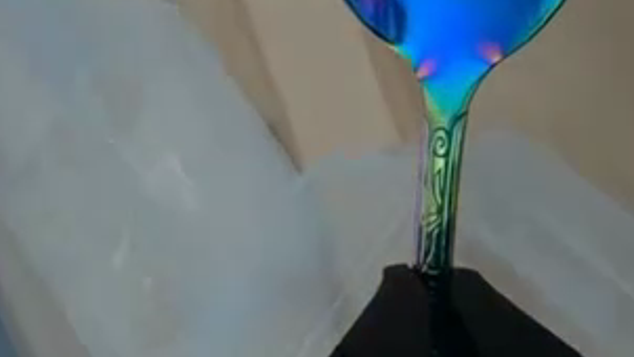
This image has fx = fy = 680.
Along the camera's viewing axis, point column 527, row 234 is 21 cm out.
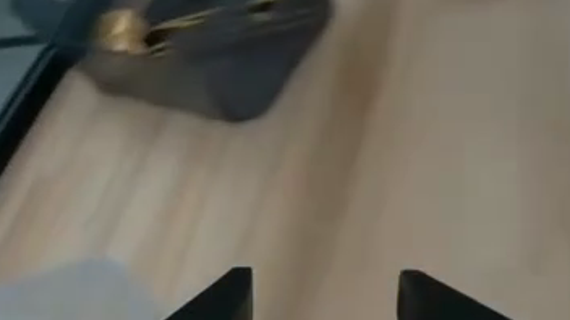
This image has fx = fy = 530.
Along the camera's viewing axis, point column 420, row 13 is 34 cm out.
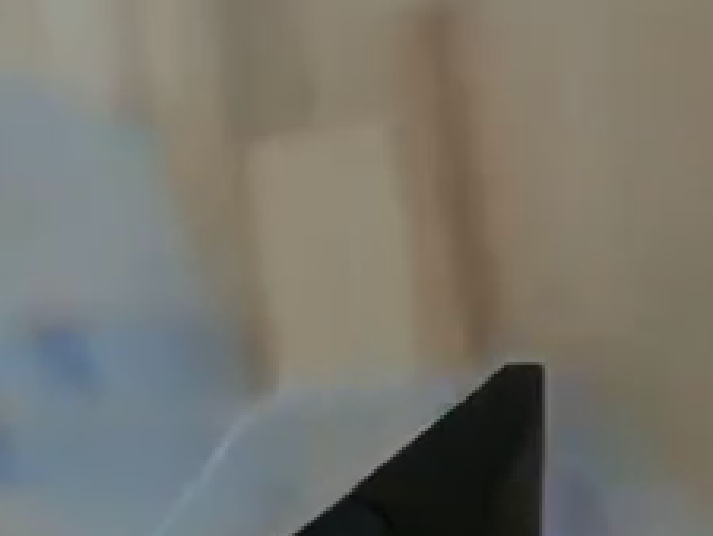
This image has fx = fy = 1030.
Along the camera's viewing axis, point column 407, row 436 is 25 cm out.
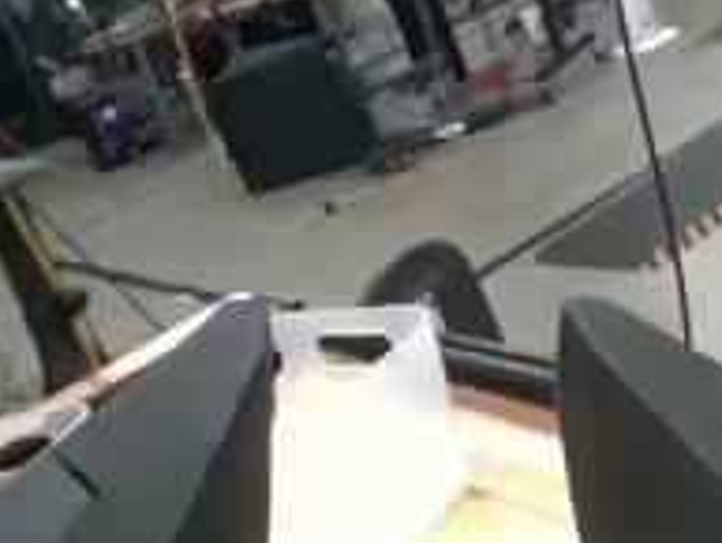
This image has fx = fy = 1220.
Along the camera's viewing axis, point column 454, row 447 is 57 cm out.
